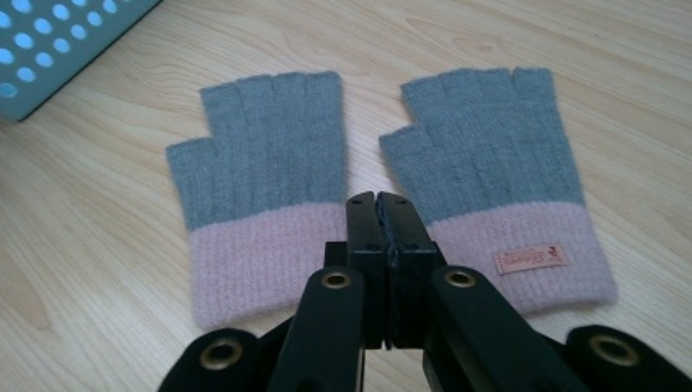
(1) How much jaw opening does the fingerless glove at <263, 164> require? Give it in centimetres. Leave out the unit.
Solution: 9.3
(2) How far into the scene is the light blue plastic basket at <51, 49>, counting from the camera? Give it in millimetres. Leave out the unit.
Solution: 237
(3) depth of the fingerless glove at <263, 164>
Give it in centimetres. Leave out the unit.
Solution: 20.6
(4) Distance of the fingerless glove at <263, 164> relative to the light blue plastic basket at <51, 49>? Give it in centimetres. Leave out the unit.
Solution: 17.3
